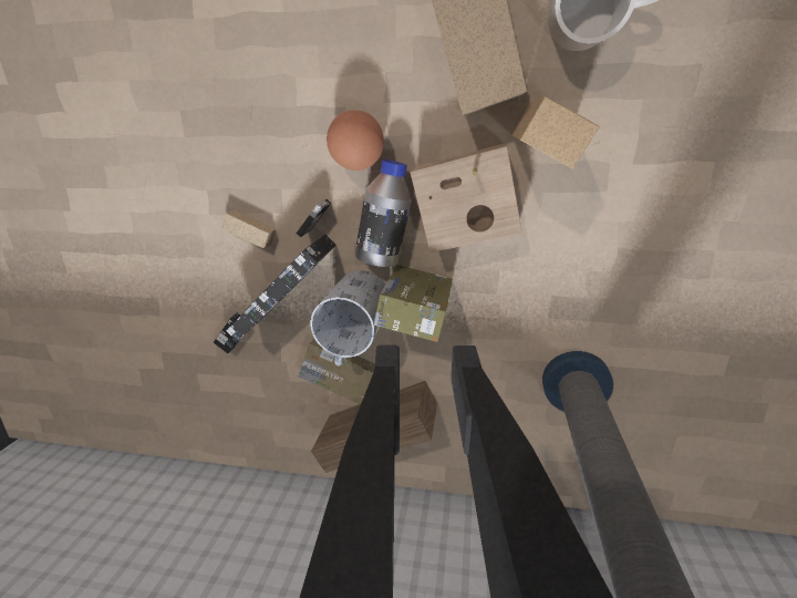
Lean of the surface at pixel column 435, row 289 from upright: 0 deg
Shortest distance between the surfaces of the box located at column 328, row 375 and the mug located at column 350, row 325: 26 mm
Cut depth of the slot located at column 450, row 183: 9 mm
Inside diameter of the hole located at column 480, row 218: 31 mm
